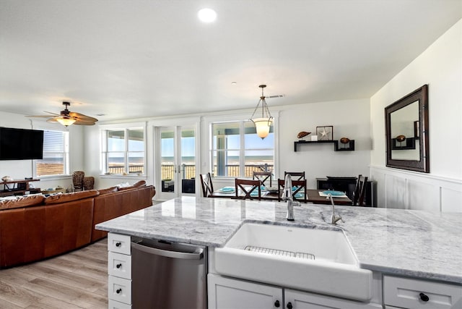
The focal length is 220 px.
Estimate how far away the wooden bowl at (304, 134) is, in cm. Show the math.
Opposite edges: (297, 138), (311, 132)
Physical size ≈ 32.4 cm
Size in the image = √((311 − 297)² + (138 − 132)²) = 15 px
Depth = focal length × physical size / size in the image = 220 × 32.4 / 15 = 475.2 cm
